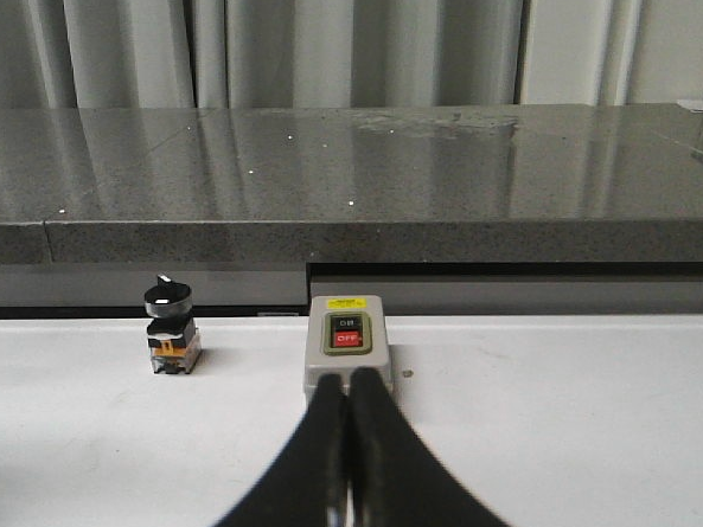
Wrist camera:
1. is point (394, 25) behind point (273, 379) depth-wise
True or false?
true
2. How far back from the lens is point (282, 249) (metres)?
0.513
3. Work out how far point (17, 282) is from the camera's viewpoint. (in metres)
0.533
4. What's the camera's distance to point (541, 198) (metres)?
0.560
5. What is the depth value of point (127, 96) (metres)?
1.089
6. depth from camera for point (113, 219)
(in metres)
0.504
